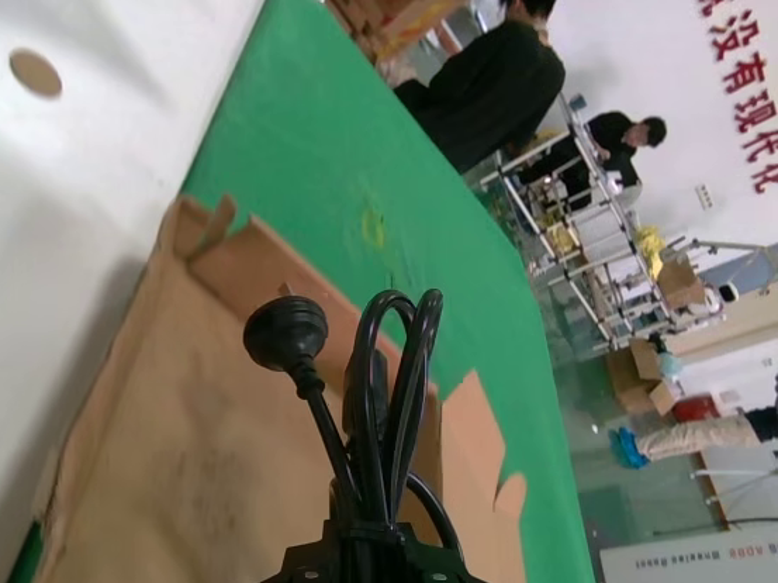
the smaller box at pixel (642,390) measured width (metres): 0.4
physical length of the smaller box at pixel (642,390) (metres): 0.6
